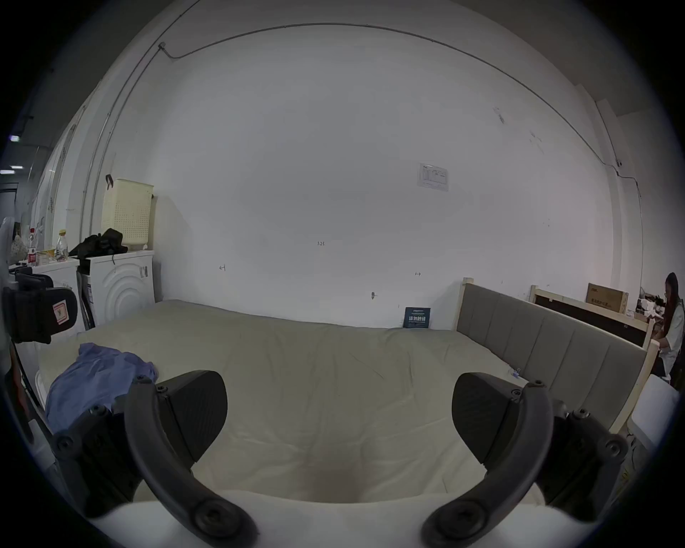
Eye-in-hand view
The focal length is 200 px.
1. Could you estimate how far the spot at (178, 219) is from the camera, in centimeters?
112.4
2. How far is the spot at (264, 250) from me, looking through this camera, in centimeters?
116.6
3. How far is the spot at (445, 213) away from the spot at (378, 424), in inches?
47.5
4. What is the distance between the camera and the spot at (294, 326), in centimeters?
105.3
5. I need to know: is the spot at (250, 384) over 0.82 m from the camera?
No.
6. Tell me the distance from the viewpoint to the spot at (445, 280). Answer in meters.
1.209
